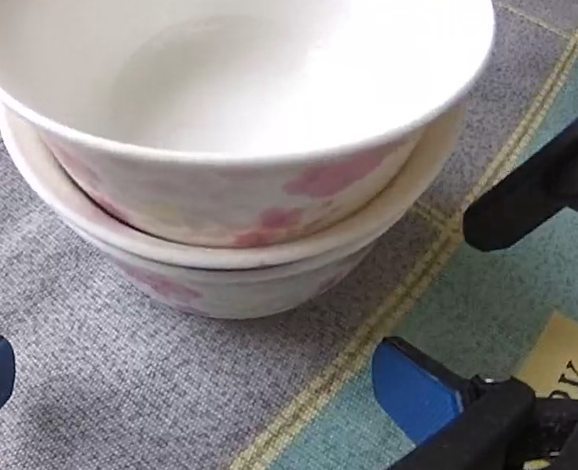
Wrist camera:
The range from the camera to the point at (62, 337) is 0.160 meters.
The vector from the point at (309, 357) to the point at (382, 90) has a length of 0.074 meters.
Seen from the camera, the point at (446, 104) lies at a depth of 0.093 meters.
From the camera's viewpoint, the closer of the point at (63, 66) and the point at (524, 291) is the point at (63, 66).
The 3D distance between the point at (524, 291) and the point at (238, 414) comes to 0.097 meters.
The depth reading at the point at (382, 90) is 0.142 meters.
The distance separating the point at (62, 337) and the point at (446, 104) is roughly 0.125 meters.
